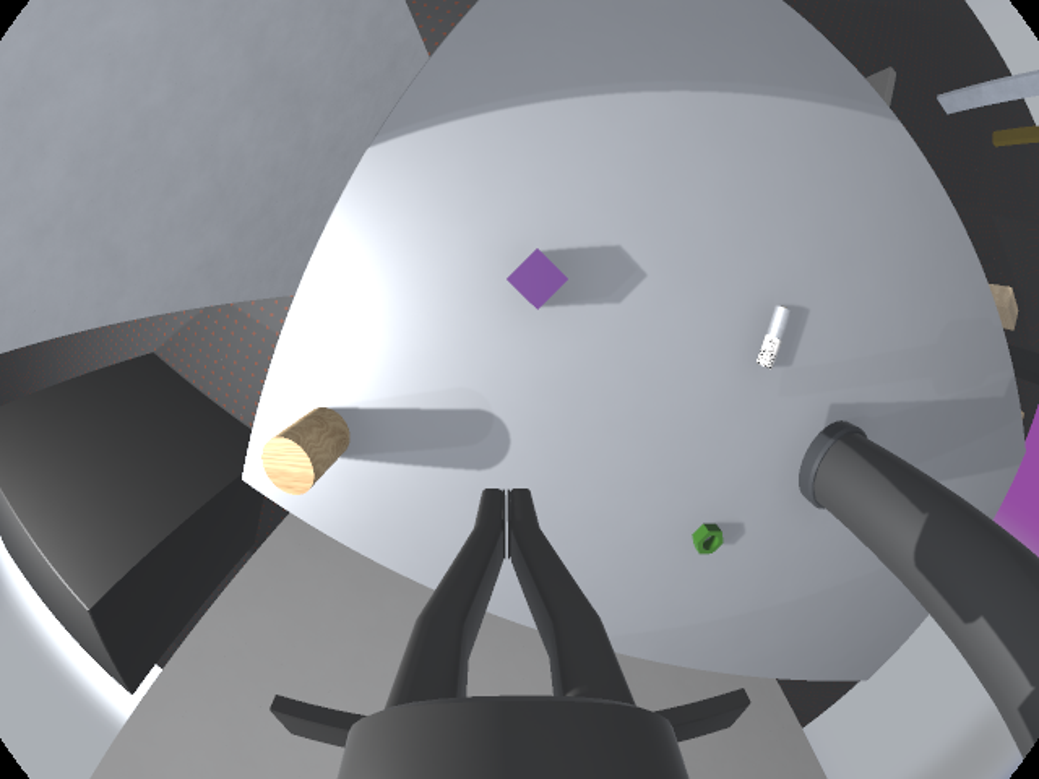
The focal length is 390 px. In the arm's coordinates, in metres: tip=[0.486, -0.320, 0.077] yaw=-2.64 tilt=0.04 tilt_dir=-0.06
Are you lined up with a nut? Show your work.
Nut: pixel (710, 542)
Where the gripper would land: (511, 421)
Gap right in the image: about 0.186 m
Gap up in the image: about -0.121 m
Image right, in the arm's axes = (cos(yaw), sin(yaw)) = (cos(-2.64), sin(-2.64)) = (-0.877, -0.481)
Image up, in the arm's axes = (-sin(yaw), cos(yaw)) = (0.481, -0.877)
Move = gap right * image right + gap up * image up = 0.186 * (-0.877, -0.481) + (-0.121) * (0.481, -0.877) = (-0.221, 0.017) m
Goal = tip + move = (0.486, -0.320) + (-0.221, 0.017) = (0.265, -0.303) m
Distance to move = sqrt((-0.221)^2 + 0.017^2) = 0.222 m
Lined up (within 0.02 m)? 0.222 >= 0.02, so no
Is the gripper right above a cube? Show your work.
Cube: pixel (538, 278)
Where the gripper would land: (511, 421)
Gap right in the image: about 0.017 m
Gap up in the image: about 0.104 m
Image right, in the arm's axes = (cos(yaw), sin(yaw)) = (cos(-2.64), sin(-2.64)) = (-0.877, -0.481)
Image up, in the arm's axes = (-sin(yaw), cos(yaw)) = (0.481, -0.877)
Move = gap right * image right + gap up * image up = 0.017 * (-0.877, -0.481) + 0.104 * (0.481, -0.877) = (0.035, -0.099) m
Goal = tip + move = (0.486, -0.320) + (0.035, -0.099) = (0.521, -0.419) m
Distance to move = sqrt(0.035^2 + (-0.099)^2) = 0.105 m
Lined up (within 0.02 m)? 0.105 >= 0.02, so no
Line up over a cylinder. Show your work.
Cylinder: pixel (306, 450)
Where the gripper would land: (511, 421)
Gap right in the image: about -0.134 m
Gap up in the image: about -0.001 m
Image right, in the arm's axes = (cos(yaw), sin(yaw)) = (cos(-2.64), sin(-2.64)) = (-0.877, -0.481)
Image up, in the arm's axes = (-sin(yaw), cos(yaw)) = (0.481, -0.877)
Move = gap right * image right + gap up * image up = -0.134 * (-0.877, -0.481) + (-0.001) * (0.481, -0.877) = (0.117, 0.065) m
Goal = tip + move = (0.486, -0.320) + (0.117, 0.065) = (0.603, -0.255) m
Distance to move = sqrt(0.117^2 + 0.065^2) = 0.134 m
Lined up before the move (within 0.02 m)? 0.134 >= 0.02, so no
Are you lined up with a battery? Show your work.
Battery: pixel (773, 336)
Where the gripper would land: (511, 421)
Gap right in the image: about 0.204 m
Gap up in the image: about 0.072 m
Image right, in the arm's axes = (cos(yaw), sin(yaw)) = (cos(-2.64), sin(-2.64)) = (-0.877, -0.481)
Image up, in the arm's axes = (-sin(yaw), cos(yaw)) = (0.481, -0.877)
Move = gap right * image right + gap up * image up = 0.204 * (-0.877, -0.481) + 0.072 * (0.481, -0.877) = (-0.144, -0.161) m
Goal = tip + move = (0.486, -0.320) + (-0.144, -0.161) = (0.342, -0.481) m
Distance to move = sqrt((-0.144)^2 + (-0.161)^2) = 0.216 m
Lined up (within 0.02 m)? 0.216 >= 0.02, so no
